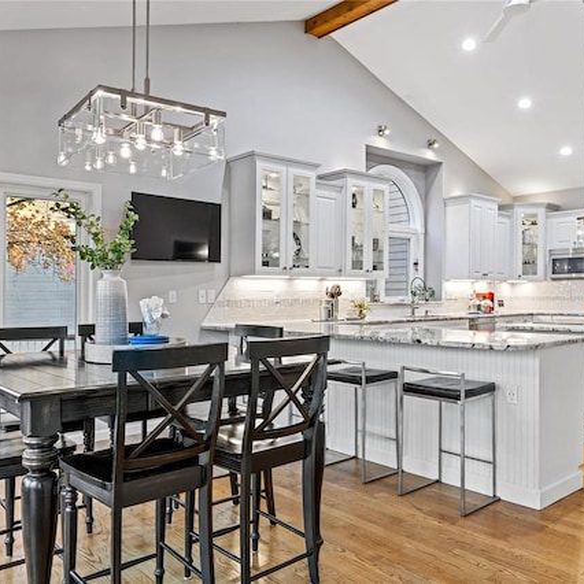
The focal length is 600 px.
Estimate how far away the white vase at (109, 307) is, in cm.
283.2
